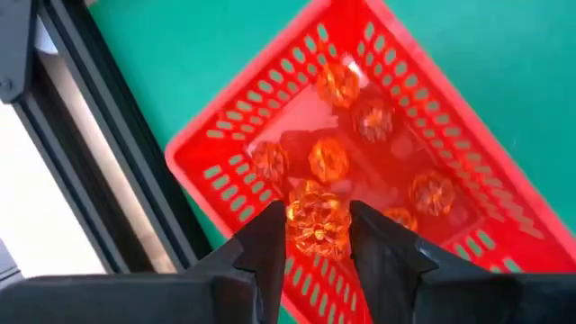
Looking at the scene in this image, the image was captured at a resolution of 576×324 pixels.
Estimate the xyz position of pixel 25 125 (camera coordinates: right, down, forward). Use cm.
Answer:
(-17.2, -2.5, 18.7)

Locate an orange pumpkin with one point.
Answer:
(317, 221)

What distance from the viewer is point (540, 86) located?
0.151m

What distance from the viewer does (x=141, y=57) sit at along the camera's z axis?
0.609 ft

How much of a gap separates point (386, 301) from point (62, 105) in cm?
22.2

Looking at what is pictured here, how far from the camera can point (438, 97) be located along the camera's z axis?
0.110m

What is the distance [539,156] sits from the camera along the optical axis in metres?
0.155

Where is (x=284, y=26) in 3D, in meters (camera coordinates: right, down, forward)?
(-0.003, -0.080, 0.167)

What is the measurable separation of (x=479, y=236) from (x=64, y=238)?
0.268 meters

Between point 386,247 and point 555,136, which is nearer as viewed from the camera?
point 386,247

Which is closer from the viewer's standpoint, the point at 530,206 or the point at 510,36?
the point at 530,206

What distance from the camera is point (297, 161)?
16.5 centimetres

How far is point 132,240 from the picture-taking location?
0.652 feet

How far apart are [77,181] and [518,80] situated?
0.267 metres

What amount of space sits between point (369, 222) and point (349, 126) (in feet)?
0.285

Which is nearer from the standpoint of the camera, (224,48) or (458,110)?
(458,110)

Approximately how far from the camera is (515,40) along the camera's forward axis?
0.150 metres

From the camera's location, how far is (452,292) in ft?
0.156
